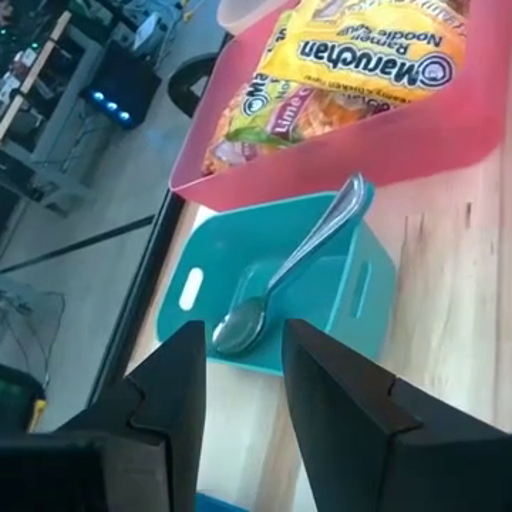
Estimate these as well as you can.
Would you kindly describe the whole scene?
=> A black gripper is held over a light wooden tabletop, facing a teal bin with a metal spoon leaning in it. Behind that is a pink bin holding packets of Maruchan ramen noodles. Beyond the table edge on the left, there is a grey floor with cables and a dark box with blue lights.
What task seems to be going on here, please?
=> The gripper seems to be reaching towards the teal bin, perhaps to pick up the spoon or put it there.
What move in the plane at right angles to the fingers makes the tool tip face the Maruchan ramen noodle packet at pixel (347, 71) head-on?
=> right: 3.1 inches / up: 2.7 inches
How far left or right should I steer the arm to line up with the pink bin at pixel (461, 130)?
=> right: 4.9 inches
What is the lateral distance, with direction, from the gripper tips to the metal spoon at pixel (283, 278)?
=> right: 1.4 inches
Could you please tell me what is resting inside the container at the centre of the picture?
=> A metal spoon
